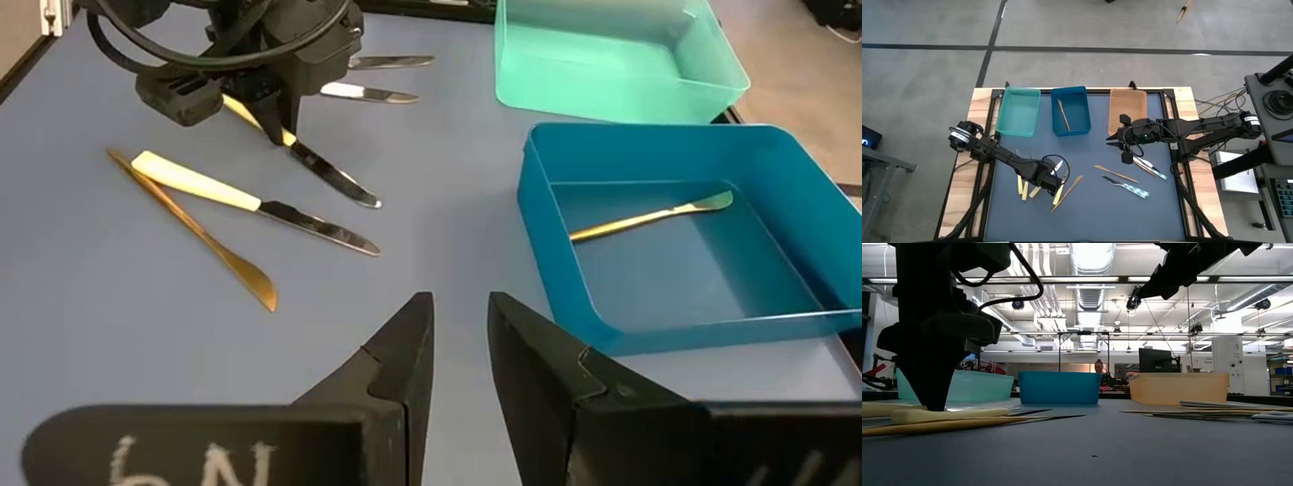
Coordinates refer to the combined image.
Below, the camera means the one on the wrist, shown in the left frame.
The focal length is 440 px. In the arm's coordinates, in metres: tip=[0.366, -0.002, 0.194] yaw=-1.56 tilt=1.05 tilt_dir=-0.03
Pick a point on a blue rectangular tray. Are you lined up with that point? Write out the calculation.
Blue rectangular tray: at (808, 324)
Where the gripper would land if it went straight down: (415, 477)
Offset right in the image ≈ 0.273 m
Offset up in the image ≈ 0.095 m
Image right, in the arm's axes = (cos(yaw), sin(yaw)) = (cos(-1.56), sin(-1.56)) = (0.011, -1.000)
Image up, in the arm's axes = (-sin(yaw), cos(yaw)) = (1.000, 0.011)
Move = offset right × image right + offset up × image up = 0.273 × (0.011, -1.000) + 0.095 × (1.000, 0.011) = (0.098, -0.272) m
Goal = tip + move = (0.366, -0.002) + (0.098, -0.272) = (0.464, -0.274) m
Distance to move = √(0.098² + (-0.272)²) = 0.289 m
Lined up (within 0.02 m)? 0.289 ≥ 0.02, so no
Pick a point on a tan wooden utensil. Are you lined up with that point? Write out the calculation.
Tan wooden utensil: at (652, 215)
Where the gripper would land if it went straight down: (415, 477)
Offset right in the image ≈ 0.211 m
Offset up in the image ≈ 0.218 m
Image right, in the arm's axes = (cos(yaw), sin(yaw)) = (cos(-1.56), sin(-1.56)) = (0.011, -1.000)
Image up, in the arm's axes = (-sin(yaw), cos(yaw)) = (1.000, 0.011)
Move = offset right × image right + offset up × image up = 0.211 × (0.011, -1.000) + 0.218 × (1.000, 0.011) = (0.220, -0.209) m
Goal = tip + move = (0.366, -0.002) + (0.220, -0.209) = (0.586, -0.211) m
Distance to move = √(0.220² + (-0.209)²) = 0.303 m
Lined up (within 0.02 m)? 0.303 ≥ 0.02, so no
